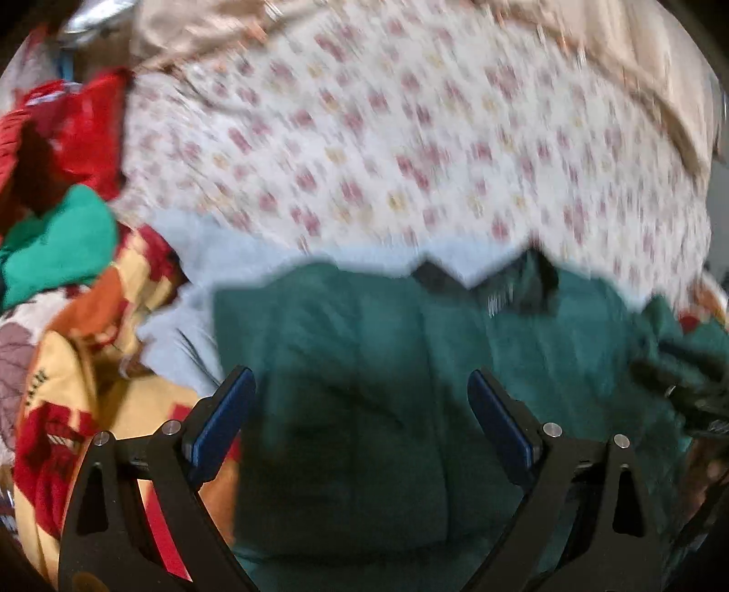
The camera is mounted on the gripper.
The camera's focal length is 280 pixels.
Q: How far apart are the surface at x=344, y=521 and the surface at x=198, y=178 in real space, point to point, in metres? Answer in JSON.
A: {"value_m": 0.421}
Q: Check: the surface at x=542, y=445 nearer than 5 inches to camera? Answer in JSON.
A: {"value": true}
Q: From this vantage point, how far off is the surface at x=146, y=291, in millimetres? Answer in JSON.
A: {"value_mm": 241}
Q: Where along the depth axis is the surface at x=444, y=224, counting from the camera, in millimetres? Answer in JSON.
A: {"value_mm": 329}
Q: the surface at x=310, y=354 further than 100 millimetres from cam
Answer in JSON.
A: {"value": true}
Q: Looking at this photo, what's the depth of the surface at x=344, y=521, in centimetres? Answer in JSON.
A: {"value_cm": 9.5}
